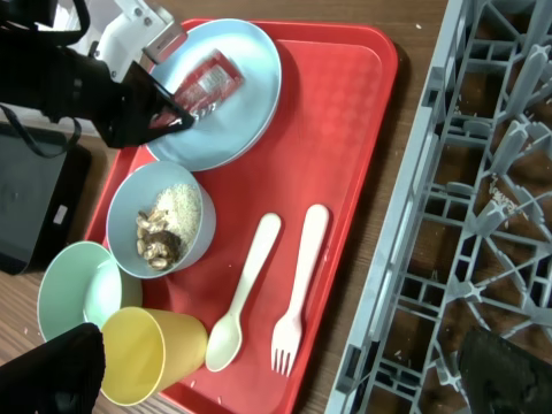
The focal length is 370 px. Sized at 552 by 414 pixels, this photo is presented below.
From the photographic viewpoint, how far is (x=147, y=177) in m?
0.40

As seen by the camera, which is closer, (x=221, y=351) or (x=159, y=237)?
(x=221, y=351)

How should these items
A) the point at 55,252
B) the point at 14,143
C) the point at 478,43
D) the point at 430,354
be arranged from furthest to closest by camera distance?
the point at 14,143
the point at 55,252
the point at 478,43
the point at 430,354

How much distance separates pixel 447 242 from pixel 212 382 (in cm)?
25.3

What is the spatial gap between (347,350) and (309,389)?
121mm

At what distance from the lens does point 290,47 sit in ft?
1.33

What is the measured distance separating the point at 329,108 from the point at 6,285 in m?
0.48

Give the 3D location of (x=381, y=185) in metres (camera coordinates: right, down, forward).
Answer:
(0.096, -0.019, 0.339)

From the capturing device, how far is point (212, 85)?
1.312ft

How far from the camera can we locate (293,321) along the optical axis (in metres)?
0.33

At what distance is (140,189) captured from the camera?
40.6cm

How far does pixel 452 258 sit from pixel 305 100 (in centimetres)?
20.7

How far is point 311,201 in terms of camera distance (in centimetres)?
35.9

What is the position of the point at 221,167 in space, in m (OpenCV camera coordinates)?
(-0.059, -0.043, 0.407)

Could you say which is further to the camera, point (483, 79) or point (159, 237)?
point (159, 237)

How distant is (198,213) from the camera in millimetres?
383

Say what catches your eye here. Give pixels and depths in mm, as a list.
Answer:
- wrapper [206,83]: 400 mm

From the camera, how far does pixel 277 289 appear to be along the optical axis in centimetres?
35.2
